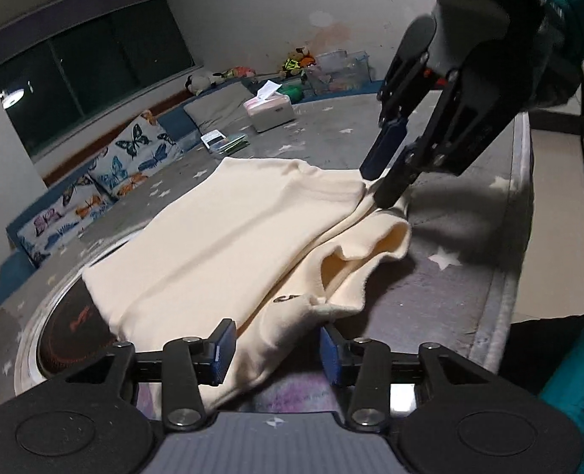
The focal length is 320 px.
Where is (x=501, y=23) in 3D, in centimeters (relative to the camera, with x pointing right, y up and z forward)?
(11.6, 11.8, 11.3)

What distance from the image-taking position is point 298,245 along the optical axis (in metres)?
0.23

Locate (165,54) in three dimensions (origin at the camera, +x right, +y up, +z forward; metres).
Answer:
(-1.316, 1.967, 2.776)

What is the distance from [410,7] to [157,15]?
2.57 m

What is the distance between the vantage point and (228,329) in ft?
0.41

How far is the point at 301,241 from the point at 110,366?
17.3cm

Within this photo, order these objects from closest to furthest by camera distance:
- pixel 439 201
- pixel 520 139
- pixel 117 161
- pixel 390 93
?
pixel 390 93 → pixel 439 201 → pixel 520 139 → pixel 117 161

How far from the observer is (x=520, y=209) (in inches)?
8.06

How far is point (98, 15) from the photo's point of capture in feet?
6.79

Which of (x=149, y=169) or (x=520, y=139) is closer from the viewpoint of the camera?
(x=520, y=139)

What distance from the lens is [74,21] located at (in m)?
1.90

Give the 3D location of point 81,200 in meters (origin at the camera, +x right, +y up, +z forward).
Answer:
(-1.289, 0.242, 1.635)

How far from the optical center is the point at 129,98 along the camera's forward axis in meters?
2.42

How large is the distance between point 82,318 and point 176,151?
1.99m

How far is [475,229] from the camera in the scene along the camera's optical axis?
207 millimetres

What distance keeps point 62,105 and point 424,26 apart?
10.098ft

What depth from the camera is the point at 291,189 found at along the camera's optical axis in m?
0.31

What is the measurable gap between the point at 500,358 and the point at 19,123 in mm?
3148

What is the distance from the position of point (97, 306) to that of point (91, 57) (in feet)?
10.26

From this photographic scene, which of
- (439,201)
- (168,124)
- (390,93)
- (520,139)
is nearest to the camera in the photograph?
(390,93)

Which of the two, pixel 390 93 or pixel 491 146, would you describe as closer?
pixel 390 93

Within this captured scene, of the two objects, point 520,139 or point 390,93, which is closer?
point 390,93

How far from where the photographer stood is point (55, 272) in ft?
1.44
